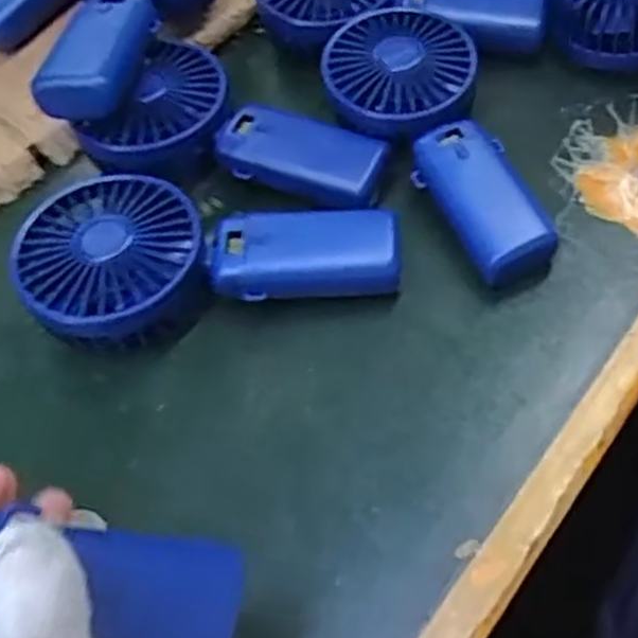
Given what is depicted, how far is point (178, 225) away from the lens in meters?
0.426

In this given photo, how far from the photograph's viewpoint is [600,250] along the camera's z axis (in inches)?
16.64

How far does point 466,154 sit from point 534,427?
5.80 inches

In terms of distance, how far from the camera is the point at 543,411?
0.387 meters

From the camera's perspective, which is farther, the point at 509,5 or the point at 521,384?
the point at 509,5

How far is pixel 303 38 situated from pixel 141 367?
0.721 ft

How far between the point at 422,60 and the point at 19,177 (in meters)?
0.240

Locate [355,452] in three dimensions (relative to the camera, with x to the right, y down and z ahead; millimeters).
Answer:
(19, 60, 392)

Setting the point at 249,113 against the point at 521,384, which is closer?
the point at 521,384

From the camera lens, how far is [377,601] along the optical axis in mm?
360

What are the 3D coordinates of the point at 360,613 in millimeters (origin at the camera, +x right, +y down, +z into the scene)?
(20, 120, 360)

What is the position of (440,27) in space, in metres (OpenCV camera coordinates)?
(0.071, -0.172, 0.468)

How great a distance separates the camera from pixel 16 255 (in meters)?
0.423

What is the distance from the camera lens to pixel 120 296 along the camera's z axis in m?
0.407

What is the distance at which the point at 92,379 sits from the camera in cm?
43.2

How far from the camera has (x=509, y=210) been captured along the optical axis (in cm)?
41.4

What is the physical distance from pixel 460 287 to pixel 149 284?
152 mm

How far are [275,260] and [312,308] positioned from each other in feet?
0.105

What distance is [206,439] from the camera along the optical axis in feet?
1.343
